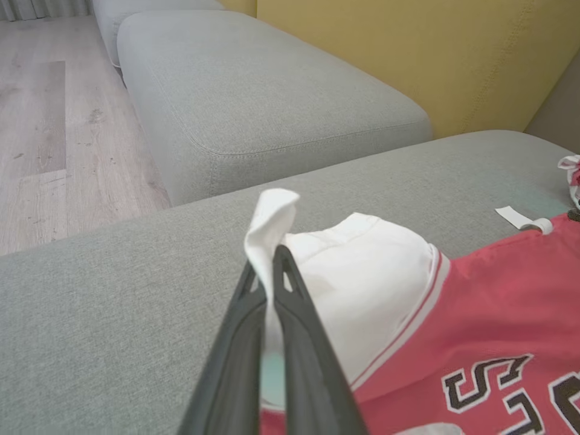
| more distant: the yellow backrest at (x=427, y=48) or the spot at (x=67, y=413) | the yellow backrest at (x=427, y=48) |
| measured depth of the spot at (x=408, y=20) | 73.2 cm |
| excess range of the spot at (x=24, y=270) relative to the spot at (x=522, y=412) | 5.0 cm |
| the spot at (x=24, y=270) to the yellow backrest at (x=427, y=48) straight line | 84.7 cm |
